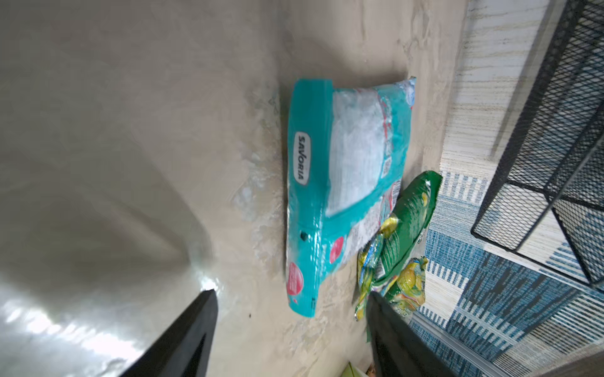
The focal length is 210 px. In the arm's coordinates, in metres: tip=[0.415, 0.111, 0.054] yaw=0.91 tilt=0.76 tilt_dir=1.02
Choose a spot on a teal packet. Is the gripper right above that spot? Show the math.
Teal packet: at (343, 183)
Spot straight below the gripper: (241, 258)
Error right in the picture ≈ 0.046 m
Error up in the picture ≈ 0.040 m
Picture right, in the arm's axes = (cos(yaw), sin(yaw)) = (cos(0.91), sin(0.91)) = (0.614, 0.790)
Picture up, in the arm's axes = (-sin(yaw), cos(yaw)) = (-0.790, 0.614)
Move = error right × picture right + error up × picture up = 0.046 × (0.614, 0.790) + 0.040 × (-0.790, 0.614) = (-0.003, 0.061) m
New position = tip + move = (0.415, 0.111) + (-0.003, 0.061) = (0.412, 0.172) m
Length of the move = √((-0.003)² + 0.061²) = 0.061 m
Lined up (within 0.02 m)? 0.061 ≥ 0.02, so no
